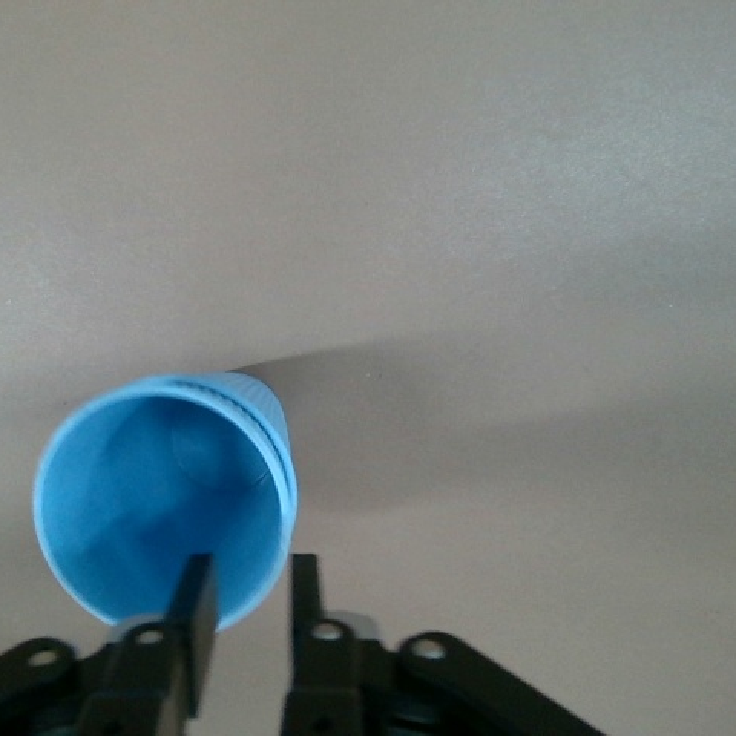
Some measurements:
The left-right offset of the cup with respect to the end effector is 4.4 cm left.
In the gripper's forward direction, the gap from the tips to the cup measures 12.1 cm.
